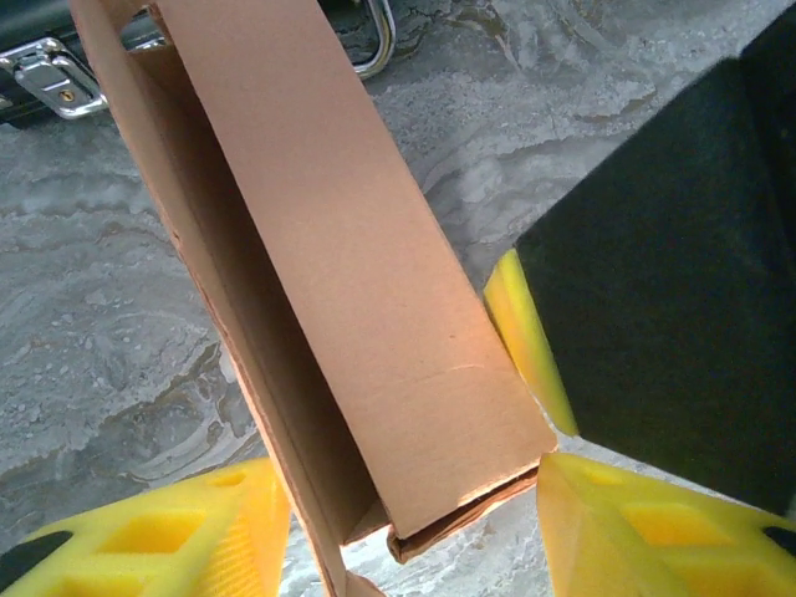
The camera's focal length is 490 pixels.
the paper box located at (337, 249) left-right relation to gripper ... left
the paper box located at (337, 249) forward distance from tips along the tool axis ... 0.8 inches
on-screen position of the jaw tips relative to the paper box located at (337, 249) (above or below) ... below
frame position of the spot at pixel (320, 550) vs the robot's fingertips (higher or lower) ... lower
